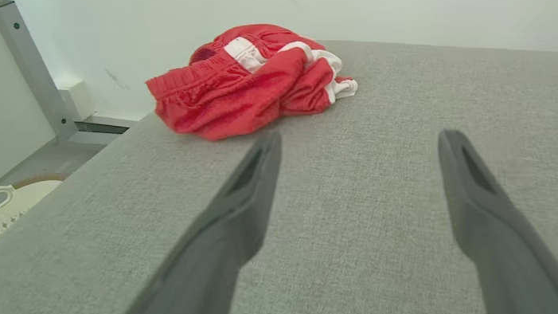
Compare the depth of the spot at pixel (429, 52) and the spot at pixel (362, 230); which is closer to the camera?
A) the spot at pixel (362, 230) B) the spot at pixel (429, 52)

A

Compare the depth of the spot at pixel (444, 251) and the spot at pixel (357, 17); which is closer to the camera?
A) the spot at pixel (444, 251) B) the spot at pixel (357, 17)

A

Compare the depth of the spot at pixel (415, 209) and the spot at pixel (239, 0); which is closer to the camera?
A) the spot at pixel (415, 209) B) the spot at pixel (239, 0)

A

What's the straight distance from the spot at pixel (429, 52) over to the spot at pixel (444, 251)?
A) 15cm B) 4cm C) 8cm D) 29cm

D

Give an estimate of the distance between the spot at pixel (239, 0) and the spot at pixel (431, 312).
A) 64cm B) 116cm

A

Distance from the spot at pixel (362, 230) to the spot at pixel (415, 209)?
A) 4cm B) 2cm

A

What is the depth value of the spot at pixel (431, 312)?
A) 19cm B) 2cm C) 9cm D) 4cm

A

